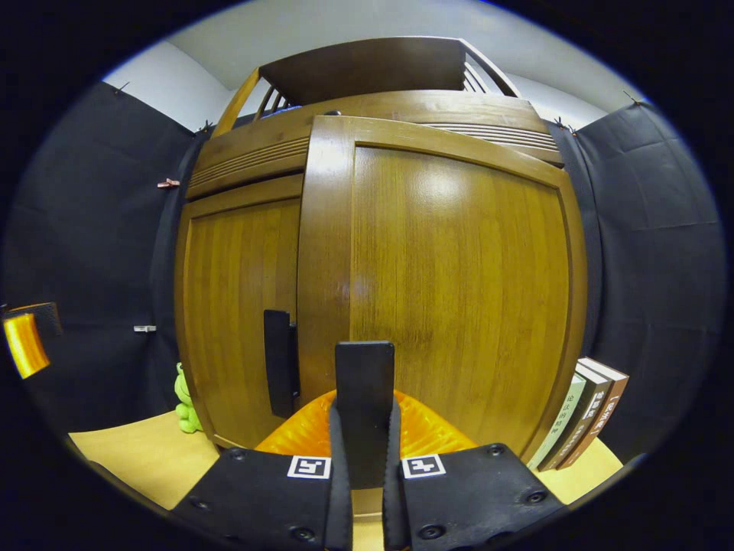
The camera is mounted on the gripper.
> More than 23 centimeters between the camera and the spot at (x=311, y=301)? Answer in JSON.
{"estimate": false}
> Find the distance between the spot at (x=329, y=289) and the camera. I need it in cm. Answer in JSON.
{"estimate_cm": 16.0}
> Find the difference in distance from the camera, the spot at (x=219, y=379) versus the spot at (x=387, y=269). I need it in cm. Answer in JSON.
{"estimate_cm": 12.2}
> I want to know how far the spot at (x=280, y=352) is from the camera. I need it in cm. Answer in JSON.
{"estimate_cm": 22.4}
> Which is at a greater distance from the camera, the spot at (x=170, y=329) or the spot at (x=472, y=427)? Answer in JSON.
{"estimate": "spot at (x=170, y=329)"}
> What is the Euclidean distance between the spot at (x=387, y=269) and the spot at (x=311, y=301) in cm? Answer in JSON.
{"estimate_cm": 5.6}
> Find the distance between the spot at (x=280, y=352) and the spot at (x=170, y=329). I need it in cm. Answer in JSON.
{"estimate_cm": 89.6}
